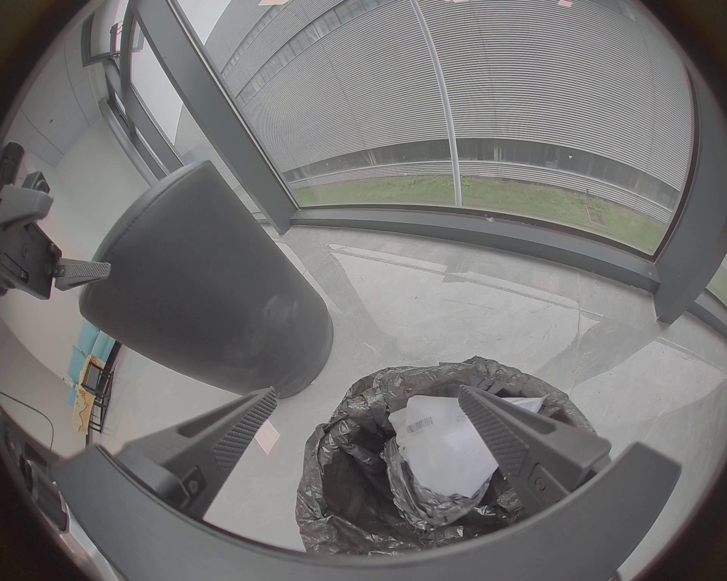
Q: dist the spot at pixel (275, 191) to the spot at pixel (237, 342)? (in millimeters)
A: Roughly 797 millimeters in a straight line.
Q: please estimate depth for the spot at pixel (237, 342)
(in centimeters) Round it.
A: It's about 25 centimeters away.
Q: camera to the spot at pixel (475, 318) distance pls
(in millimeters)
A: The depth is 369 millimeters.
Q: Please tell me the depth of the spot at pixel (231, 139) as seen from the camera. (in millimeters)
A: It's roughly 566 millimeters from the lens.
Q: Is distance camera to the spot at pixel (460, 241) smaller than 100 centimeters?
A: Yep
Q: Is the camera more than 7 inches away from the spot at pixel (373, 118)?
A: Yep
